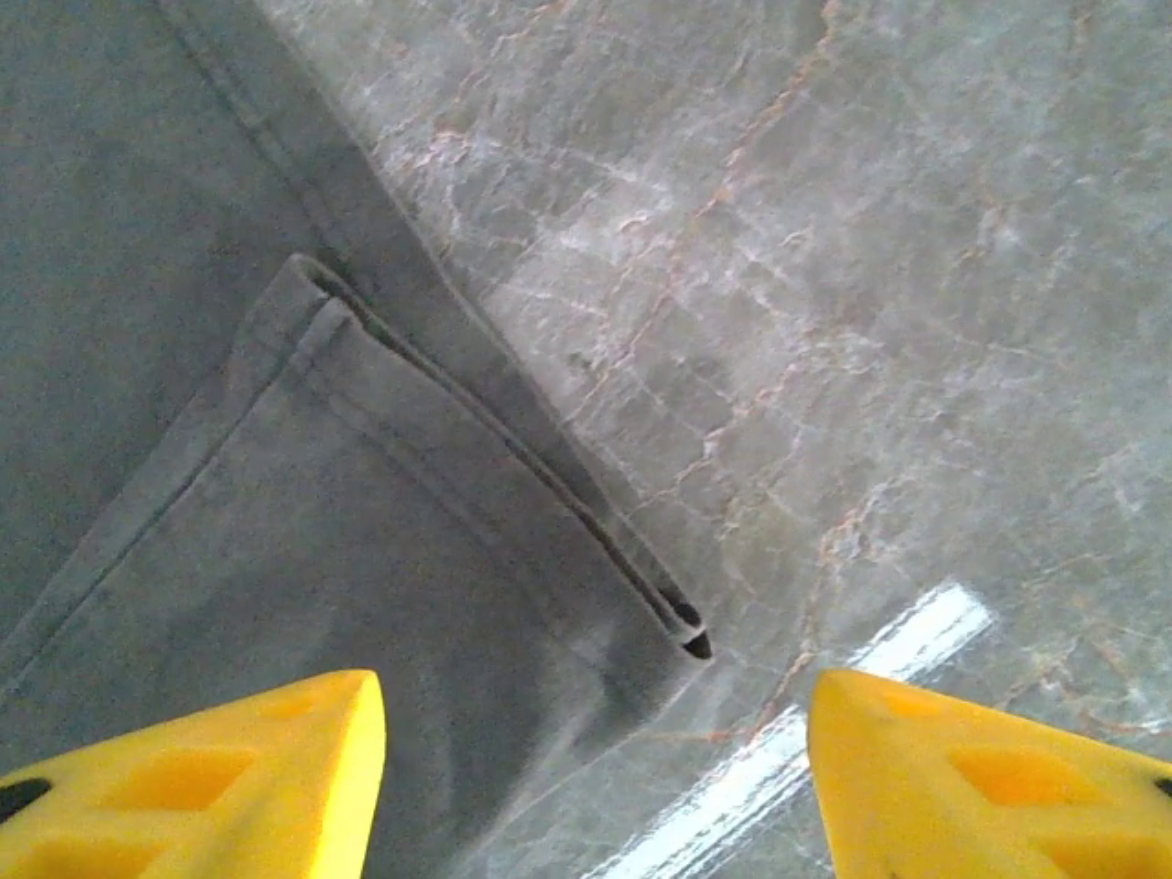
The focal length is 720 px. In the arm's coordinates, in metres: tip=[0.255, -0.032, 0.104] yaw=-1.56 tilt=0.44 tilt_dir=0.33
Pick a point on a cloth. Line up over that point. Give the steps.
Cloth: pixel (312, 477)
Where the gripper would land: (643, 570)
Offset right in the image: about -0.092 m
Offset up in the image: about 0.020 m
Image right, in the arm's axes = (cos(yaw), sin(yaw)) = (cos(-1.56), sin(-1.56)) = (0.011, -1.000)
Image up, in the arm's axes = (-sin(yaw), cos(yaw)) = (1.000, 0.011)
Move = offset right * image right + offset up * image up = -0.092 * (0.011, -1.000) + 0.020 * (1.000, 0.011) = (0.019, 0.092) m
Goal = tip + move = (0.255, -0.032) + (0.019, 0.092) = (0.274, 0.060) m
Distance to move = sqrt(0.019^2 + 0.092^2) = 0.094 m
Lined up before the move (within 0.02 m)? 0.094 >= 0.02, so no
